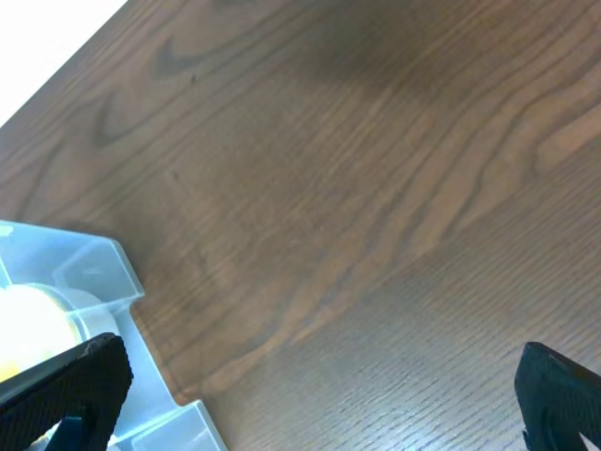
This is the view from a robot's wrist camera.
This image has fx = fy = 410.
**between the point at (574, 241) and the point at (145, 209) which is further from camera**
The point at (145, 209).

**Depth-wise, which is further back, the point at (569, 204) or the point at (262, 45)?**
The point at (262, 45).

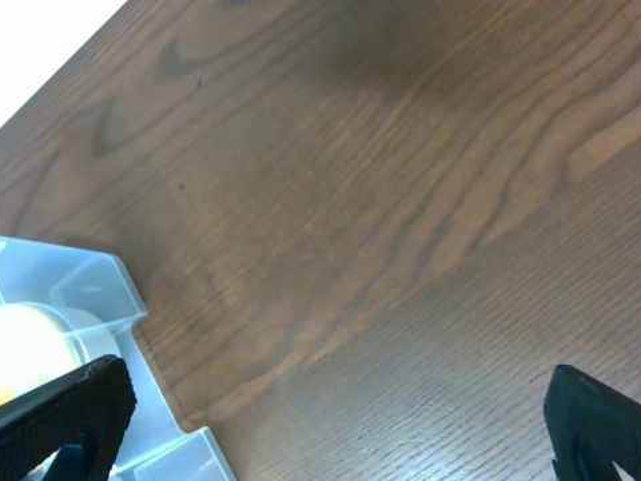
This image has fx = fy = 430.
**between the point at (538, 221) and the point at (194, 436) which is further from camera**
The point at (194, 436).

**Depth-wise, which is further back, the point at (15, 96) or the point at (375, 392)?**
The point at (15, 96).

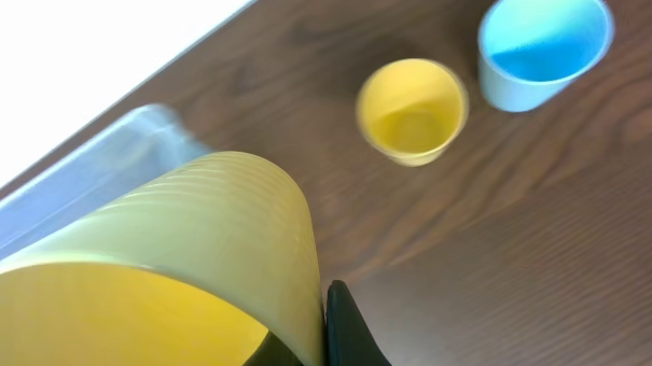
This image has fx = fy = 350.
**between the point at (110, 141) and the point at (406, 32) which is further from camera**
The point at (406, 32).

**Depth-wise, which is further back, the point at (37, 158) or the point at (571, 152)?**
The point at (37, 158).

